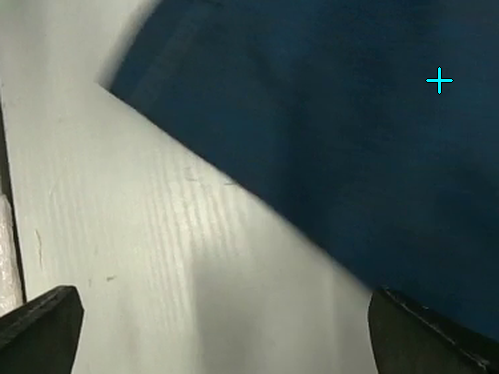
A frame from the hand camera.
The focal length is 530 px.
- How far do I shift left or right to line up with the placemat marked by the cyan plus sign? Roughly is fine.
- Right: 3 in.
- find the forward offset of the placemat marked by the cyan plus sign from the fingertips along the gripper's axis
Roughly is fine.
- 4 in.
